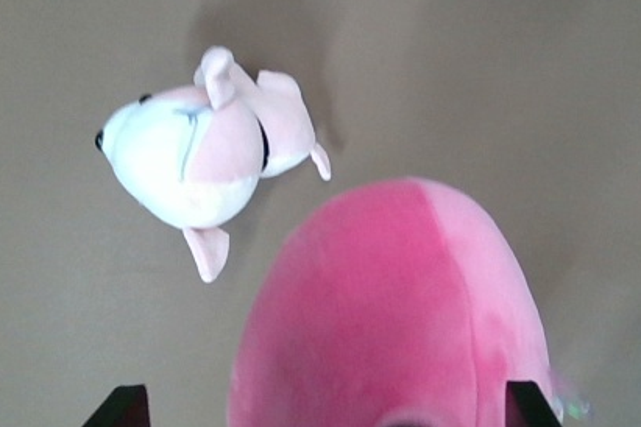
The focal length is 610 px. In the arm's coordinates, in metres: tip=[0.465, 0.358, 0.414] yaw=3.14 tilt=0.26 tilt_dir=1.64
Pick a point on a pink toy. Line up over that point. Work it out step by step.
Pink toy: at (392, 324)
Spot straight below the gripper: (333, 237)
Error right in the image ≈ 0.021 m
Error up in the image ≈ -0.014 m
Image right, in the arm's axes = (cos(yaw), sin(yaw)) = (cos(3.14), sin(3.14)) = (-1.000, 0.002)
Image up, in the arm's axes = (-sin(yaw), cos(yaw)) = (-0.002, -1.000)
Move = error right × image right + error up × image up = 0.021 × (-1.000, 0.002) + (-0.014) × (-0.002, -1.000) = (-0.021, 0.014) m
New position = tip + move = (0.465, 0.358) + (-0.021, 0.014) = (0.444, 0.372) m
Length of the move = √((-0.021)² + 0.014²) = 0.025 m
Lined up already (within 0.02 m)? 0.025 ≥ 0.02, so no
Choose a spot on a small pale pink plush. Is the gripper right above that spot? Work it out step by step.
Small pale pink plush: at (192, 150)
Spot straight below the gripper: (333, 237)
Error right in the image ≈ -0.099 m
Error up in the image ≈ -0.018 m, after correcting for the viewing angle (in raw pixels, the point is above the landing spot)
Image right, in the arm's axes = (cos(yaw), sin(yaw)) = (cos(3.14), sin(3.14)) = (-1.000, 0.002)
Image up, in the arm's axes = (-sin(yaw), cos(yaw)) = (-0.002, -1.000)
Move = error right × image right + error up × image up = -0.099 × (-1.000, 0.002) + (-0.018) × (-0.002, -1.000) = (0.099, 0.018) m
New position = tip + move = (0.465, 0.358) + (0.099, 0.018) = (0.564, 0.376) m
Length of the move = √(0.099² + 0.018²) = 0.101 m
Lined up (within 0.02 m)? 0.101 ≥ 0.02, so no
